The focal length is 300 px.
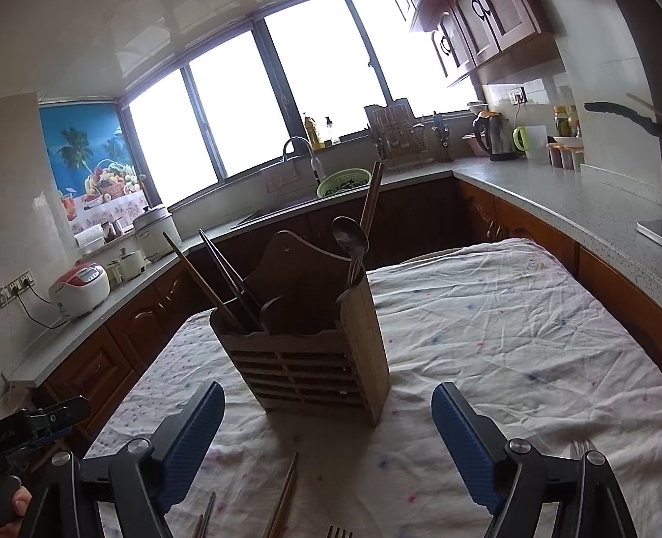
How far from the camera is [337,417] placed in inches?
10.96

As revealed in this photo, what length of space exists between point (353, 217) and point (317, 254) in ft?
3.75

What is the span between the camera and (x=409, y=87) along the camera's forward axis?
5.770ft

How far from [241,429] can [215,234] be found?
1.50m

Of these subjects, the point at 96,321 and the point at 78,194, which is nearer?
the point at 96,321

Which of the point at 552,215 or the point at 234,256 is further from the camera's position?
the point at 234,256

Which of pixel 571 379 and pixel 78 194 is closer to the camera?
pixel 571 379

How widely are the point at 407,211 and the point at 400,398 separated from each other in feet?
3.81

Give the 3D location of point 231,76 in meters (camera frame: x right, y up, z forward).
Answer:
(-0.728, 1.467, 1.858)

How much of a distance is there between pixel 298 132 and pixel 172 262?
121.9 centimetres

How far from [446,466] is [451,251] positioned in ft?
1.41

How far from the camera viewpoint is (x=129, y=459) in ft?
0.18

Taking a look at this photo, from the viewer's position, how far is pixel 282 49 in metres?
1.75

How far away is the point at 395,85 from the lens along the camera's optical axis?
1769 millimetres

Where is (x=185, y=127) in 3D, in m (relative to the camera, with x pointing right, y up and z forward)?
(-1.142, 1.158, 2.028)

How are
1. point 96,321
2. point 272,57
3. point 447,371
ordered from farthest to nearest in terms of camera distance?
point 272,57, point 96,321, point 447,371

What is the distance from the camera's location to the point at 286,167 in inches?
74.00

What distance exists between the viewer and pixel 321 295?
287mm

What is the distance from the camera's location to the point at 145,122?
6.622ft

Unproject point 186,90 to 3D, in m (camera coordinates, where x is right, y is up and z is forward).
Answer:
(-1.123, 1.455, 1.899)

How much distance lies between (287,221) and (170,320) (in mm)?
751

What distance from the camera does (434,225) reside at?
133.7 centimetres

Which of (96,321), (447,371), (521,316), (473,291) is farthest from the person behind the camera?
(96,321)
